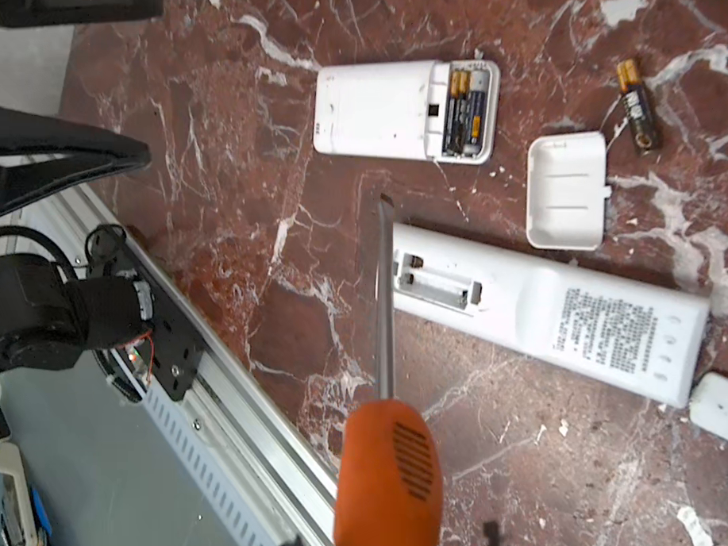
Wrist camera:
Query: Determine whether the white plastic lid at (567, 158) is narrower than 7 cm.
Result: yes
Query: Guess how far the white plastic lid at (567, 158) is from the lens.
Result: The white plastic lid at (567, 158) has a depth from the camera of 28.4 cm.
